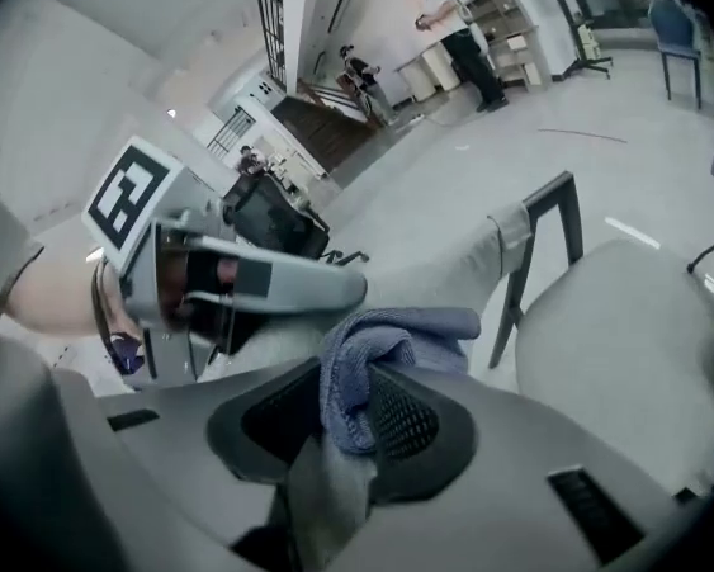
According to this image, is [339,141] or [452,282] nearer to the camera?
[452,282]

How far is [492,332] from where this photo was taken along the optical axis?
0.67m

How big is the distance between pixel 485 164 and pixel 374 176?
1201 millimetres

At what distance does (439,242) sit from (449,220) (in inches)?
7.43

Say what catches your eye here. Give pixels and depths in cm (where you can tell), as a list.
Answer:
- backrest (448,273): 19.9 cm
- seat (623,317)
- cloth (378,341)

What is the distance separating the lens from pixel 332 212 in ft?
7.04

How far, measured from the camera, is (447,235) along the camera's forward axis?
109.1 centimetres

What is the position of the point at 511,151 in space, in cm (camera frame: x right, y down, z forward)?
(117.1, -96.4, 100.5)

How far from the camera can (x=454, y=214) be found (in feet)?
3.70

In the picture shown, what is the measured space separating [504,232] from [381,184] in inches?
85.02

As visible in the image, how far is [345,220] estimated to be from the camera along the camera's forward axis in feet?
7.29

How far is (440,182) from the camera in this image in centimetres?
140.7

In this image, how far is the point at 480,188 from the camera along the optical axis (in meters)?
1.08

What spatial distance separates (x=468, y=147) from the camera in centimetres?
138.1

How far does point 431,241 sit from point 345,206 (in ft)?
4.37

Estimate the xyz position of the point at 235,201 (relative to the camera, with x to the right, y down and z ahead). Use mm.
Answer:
(-1007, -689, 1320)

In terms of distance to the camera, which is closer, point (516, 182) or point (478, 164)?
point (516, 182)

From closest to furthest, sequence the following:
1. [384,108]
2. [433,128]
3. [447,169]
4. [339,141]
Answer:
[447,169], [433,128], [384,108], [339,141]
